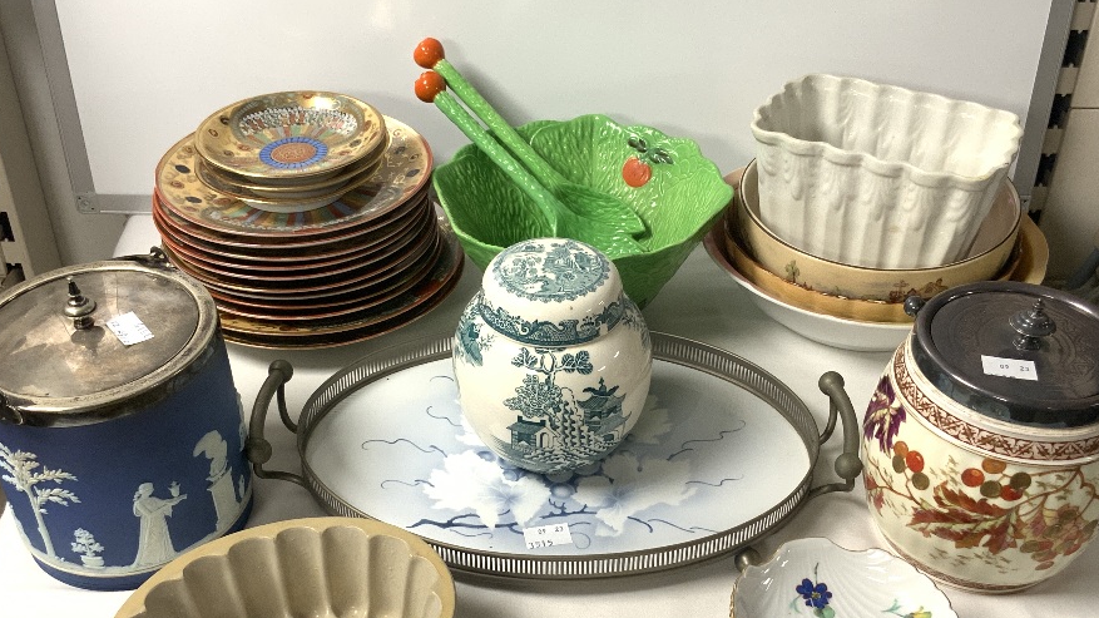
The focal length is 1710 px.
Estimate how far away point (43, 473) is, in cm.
95.1
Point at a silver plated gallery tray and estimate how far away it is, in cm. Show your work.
Position in the image: (604, 508)
Edges: (253, 458), (860, 468)
Apparent size = √((860 − 253)² + (468 − 458)²) = 607 px
Physical size ≈ 37.8 cm
Distance from the camera = focal length × physical size ÷ apparent size = 1710 × 37.8 ÷ 607 = 106.5 cm
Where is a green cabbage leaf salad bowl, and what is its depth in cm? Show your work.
Position in the image: (602, 167)
Edges: (436, 187), (729, 199)
Apparent size = √((729 − 436)² + (199 − 187)²) = 293 px
Physical size ≈ 21.0 cm
Distance from the camera = focal length × physical size ÷ apparent size = 1710 × 21.0 ÷ 293 = 122.6 cm
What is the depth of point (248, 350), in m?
1.18
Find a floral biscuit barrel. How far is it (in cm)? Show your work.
Position in the image: (1001, 435)
Edges: (941, 581), (1062, 295)
Apparent size = √((1062 − 941)² + (581 − 295)²) = 311 px
Physical size ≈ 17.3 cm
Distance from the camera = focal length × physical size ÷ apparent size = 1710 × 17.3 ÷ 311 = 95.1 cm
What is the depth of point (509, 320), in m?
0.98
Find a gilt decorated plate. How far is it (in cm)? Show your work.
Position in the image: (310, 223)
Edges: (162, 203), (425, 183)
Apparent size = √((425 − 162)² + (203 − 183)²) = 264 px
Physical size ≈ 17.8 cm
Distance from the camera = focal length × physical size ÷ apparent size = 1710 × 17.8 ÷ 264 = 115.3 cm
